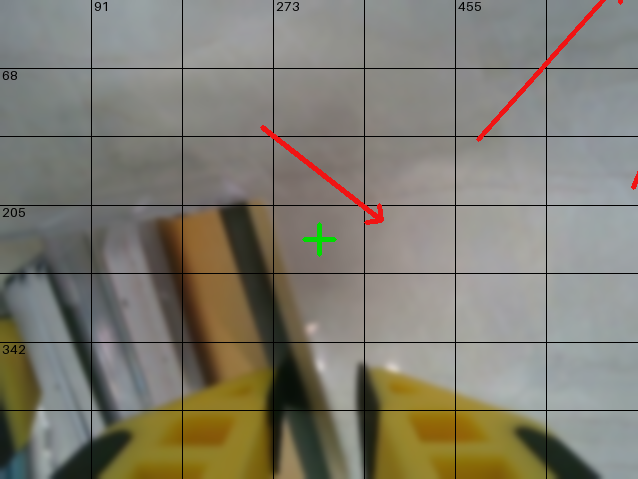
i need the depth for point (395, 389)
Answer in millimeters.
about 79 mm

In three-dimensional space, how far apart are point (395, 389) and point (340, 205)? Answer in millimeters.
about 94 mm

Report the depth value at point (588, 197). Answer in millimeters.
about 159 mm

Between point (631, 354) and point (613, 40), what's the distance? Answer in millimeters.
about 135 mm

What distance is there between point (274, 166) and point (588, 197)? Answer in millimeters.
about 129 mm

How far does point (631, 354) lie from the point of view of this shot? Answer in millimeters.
about 178 mm

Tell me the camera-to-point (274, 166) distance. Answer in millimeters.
about 157 mm

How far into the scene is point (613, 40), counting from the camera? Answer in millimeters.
about 144 mm

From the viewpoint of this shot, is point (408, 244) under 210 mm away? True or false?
true

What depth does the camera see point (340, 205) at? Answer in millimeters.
about 161 mm

